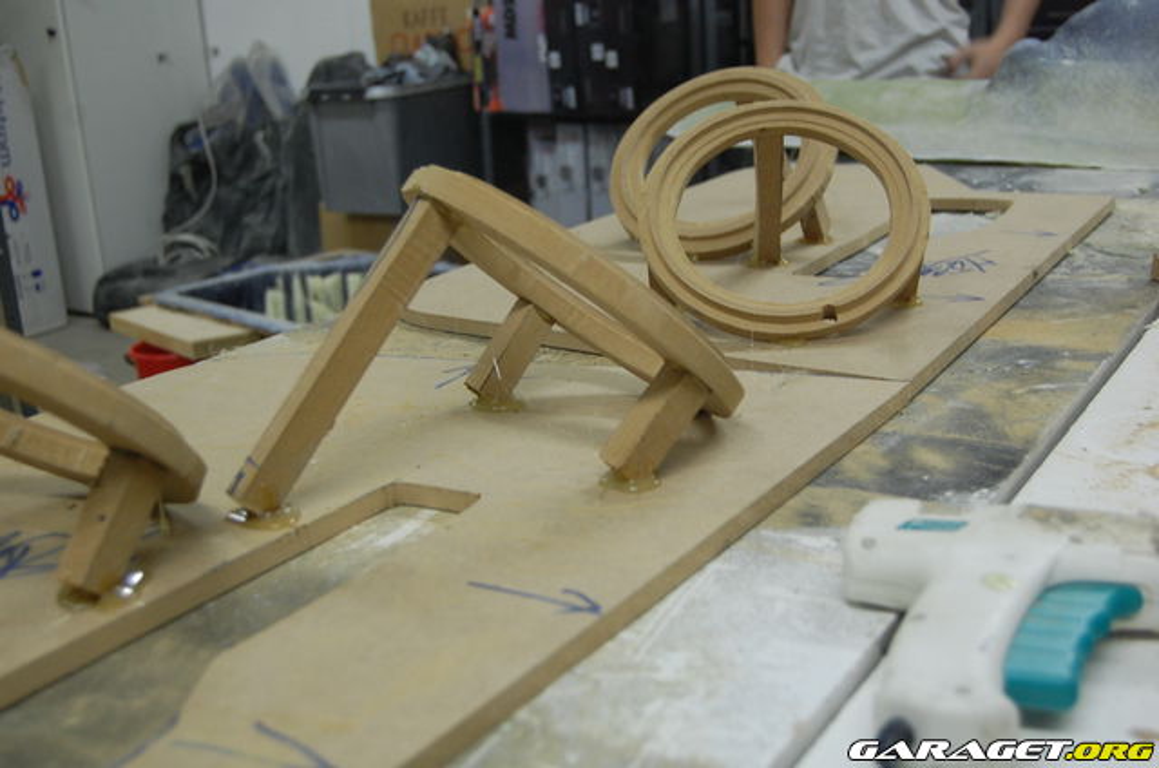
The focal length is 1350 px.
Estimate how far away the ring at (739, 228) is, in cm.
113.2
